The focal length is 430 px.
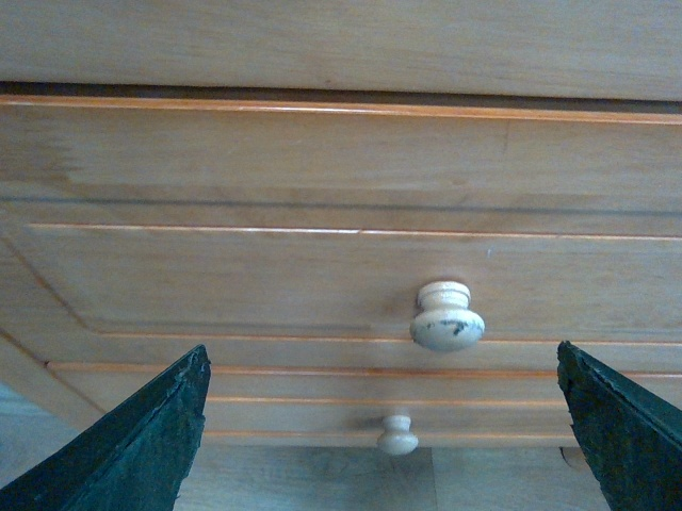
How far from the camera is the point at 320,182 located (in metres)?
0.111

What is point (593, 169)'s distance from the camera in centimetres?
10.7

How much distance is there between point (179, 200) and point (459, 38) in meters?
0.081

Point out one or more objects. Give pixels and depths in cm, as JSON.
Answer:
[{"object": "drawer", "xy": [268, 276], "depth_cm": 14.3}]

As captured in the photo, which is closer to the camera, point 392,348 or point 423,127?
point 423,127

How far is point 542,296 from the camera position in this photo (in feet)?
0.498

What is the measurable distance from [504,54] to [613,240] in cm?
7.5

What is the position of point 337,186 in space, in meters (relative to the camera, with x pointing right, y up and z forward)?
(-0.001, 0.020, 0.112)

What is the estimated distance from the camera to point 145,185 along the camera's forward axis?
0.112m

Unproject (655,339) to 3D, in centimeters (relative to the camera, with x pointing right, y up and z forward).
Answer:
(13.2, -3.3, 17.7)

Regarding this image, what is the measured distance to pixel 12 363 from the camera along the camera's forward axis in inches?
7.76

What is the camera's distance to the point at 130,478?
7.0 cm

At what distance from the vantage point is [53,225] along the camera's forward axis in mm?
125

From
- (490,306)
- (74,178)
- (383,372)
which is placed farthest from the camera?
(383,372)

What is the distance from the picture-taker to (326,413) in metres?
0.258

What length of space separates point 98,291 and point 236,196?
75 millimetres

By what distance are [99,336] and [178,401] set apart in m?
0.119

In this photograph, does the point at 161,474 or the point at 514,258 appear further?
the point at 514,258
